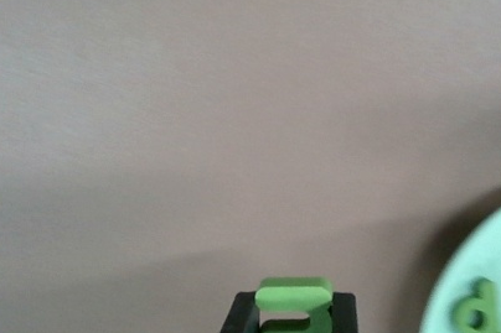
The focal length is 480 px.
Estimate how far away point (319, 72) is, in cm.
25.1
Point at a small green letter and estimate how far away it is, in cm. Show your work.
Position in the image: (475, 318)
Edge pixels: (453, 308), (496, 308)
Size in the image = 496 - 453 = 43 px
Actual size ≈ 2.4 cm
Distance = focal length × actual size / size in the image = 480 × 2.4 / 43 = 26.8 cm
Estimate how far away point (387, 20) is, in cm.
25.0
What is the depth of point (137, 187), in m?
0.254
